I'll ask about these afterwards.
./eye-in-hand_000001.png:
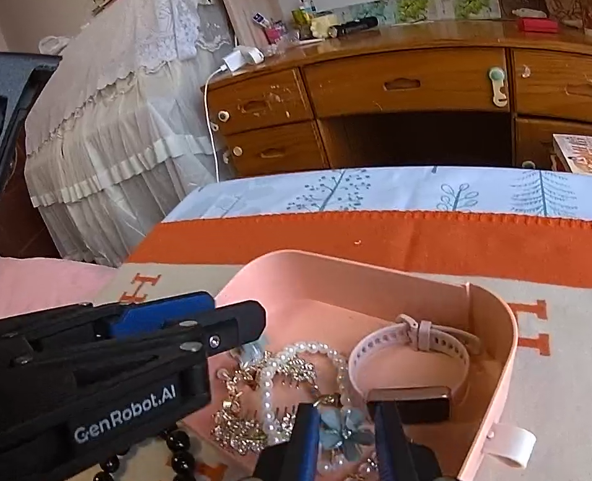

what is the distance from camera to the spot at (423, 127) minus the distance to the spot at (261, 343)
29.0 inches
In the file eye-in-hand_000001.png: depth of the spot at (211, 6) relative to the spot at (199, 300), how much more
36.8 inches
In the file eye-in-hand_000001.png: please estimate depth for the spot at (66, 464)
2.5 inches
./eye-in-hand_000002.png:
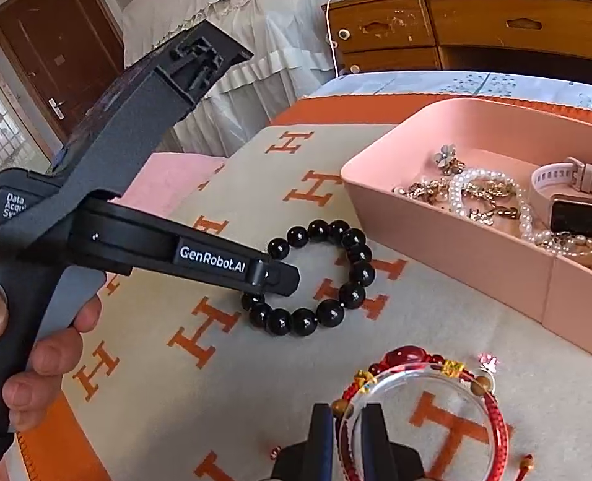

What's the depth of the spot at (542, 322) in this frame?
5.9 inches
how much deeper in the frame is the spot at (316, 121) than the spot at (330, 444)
13.4 inches
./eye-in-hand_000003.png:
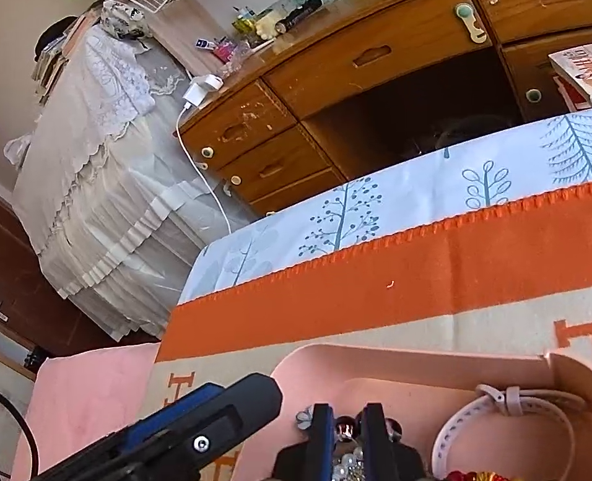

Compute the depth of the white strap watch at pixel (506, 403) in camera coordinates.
5.2 inches
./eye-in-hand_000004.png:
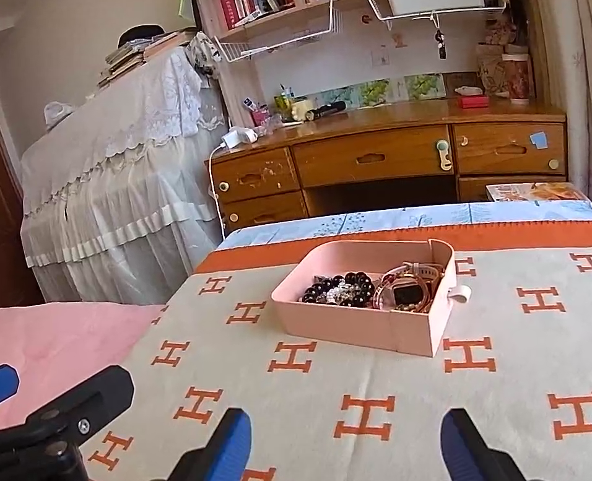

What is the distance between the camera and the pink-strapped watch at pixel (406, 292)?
15.0 inches
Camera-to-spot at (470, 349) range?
12.0 inches
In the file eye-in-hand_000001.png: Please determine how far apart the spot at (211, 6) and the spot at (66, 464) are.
55.1 inches
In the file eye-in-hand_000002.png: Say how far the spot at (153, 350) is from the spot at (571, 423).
10.3 inches
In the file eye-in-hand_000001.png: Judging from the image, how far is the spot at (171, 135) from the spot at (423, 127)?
30.2 inches
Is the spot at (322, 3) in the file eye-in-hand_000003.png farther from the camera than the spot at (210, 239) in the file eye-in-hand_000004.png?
no
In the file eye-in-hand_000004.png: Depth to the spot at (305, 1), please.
48.0 inches
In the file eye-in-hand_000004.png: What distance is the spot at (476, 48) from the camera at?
48.3 inches
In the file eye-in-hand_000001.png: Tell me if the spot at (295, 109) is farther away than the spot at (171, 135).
no
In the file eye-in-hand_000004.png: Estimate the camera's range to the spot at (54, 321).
40.3 inches
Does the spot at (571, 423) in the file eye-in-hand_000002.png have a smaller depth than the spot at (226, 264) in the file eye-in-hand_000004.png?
yes
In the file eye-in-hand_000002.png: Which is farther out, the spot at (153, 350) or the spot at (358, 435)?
the spot at (153, 350)
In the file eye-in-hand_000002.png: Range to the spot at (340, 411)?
4.6 inches
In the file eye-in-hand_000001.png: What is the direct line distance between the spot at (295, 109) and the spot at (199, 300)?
35.1 inches
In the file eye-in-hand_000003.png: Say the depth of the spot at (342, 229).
12.9 inches
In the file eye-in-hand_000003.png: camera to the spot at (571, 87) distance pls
16.8 inches
